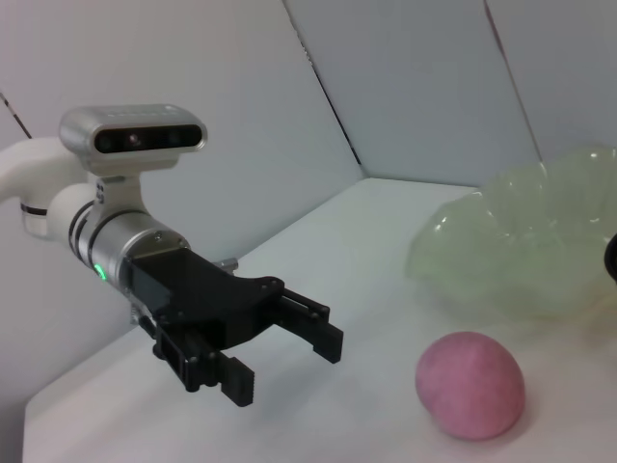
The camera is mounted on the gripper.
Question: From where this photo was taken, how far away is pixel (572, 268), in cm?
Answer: approximately 48.4 centimetres

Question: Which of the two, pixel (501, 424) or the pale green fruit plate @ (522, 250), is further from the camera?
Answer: the pale green fruit plate @ (522, 250)

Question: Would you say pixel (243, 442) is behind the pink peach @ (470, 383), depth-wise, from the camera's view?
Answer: yes

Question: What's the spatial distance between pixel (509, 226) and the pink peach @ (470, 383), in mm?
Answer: approximately 240 millimetres

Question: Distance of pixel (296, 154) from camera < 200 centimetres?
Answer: yes

